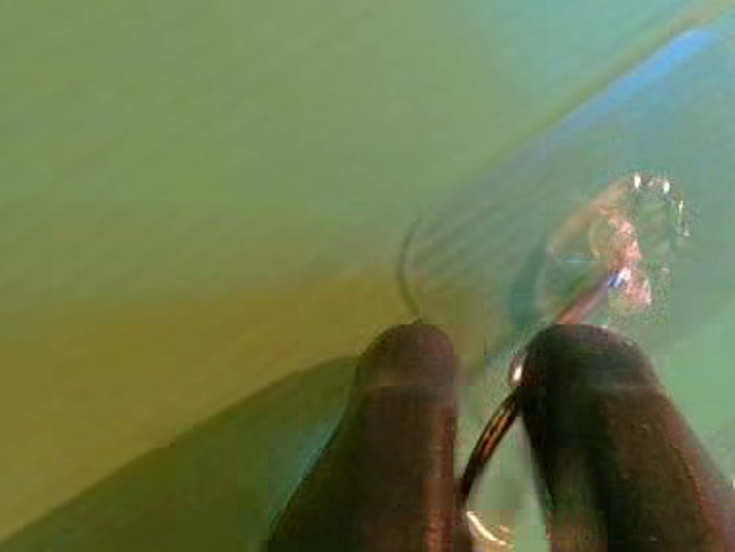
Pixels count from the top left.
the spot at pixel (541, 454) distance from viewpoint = 3.4 in
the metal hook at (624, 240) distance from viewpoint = 4.5 in
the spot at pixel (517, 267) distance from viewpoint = 4.3 in
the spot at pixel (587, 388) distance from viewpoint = 3.2 in
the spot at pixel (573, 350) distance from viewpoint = 3.6 in
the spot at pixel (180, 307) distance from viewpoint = 3.6 in
